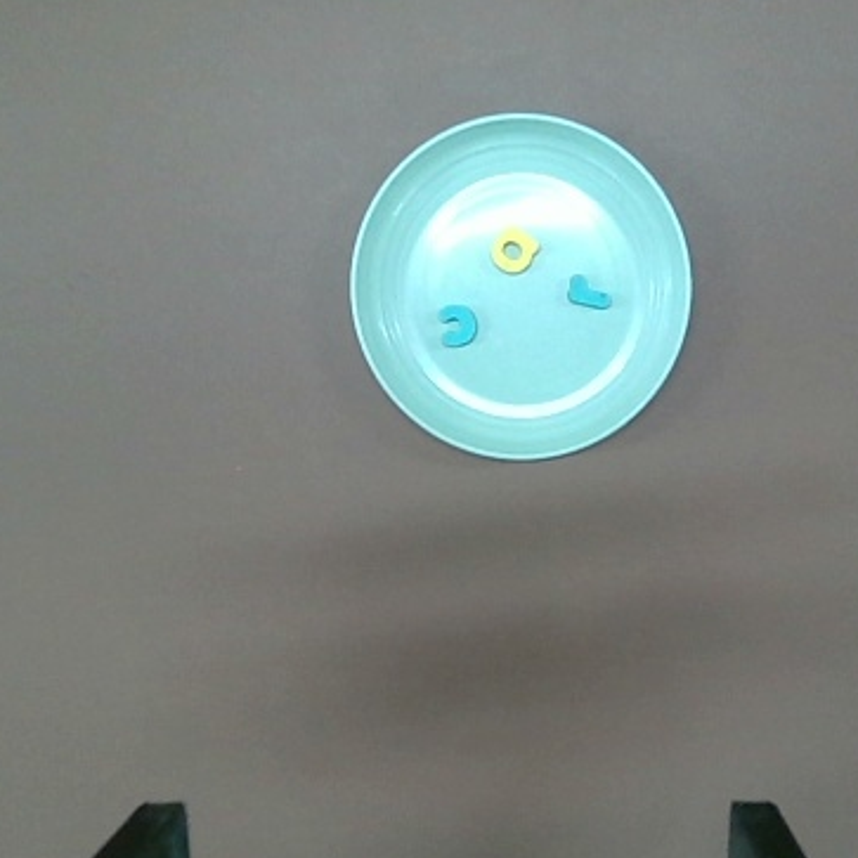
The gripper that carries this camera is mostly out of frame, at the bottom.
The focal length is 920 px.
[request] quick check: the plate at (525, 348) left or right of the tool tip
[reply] right
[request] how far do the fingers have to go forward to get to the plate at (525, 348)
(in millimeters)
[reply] 402 mm
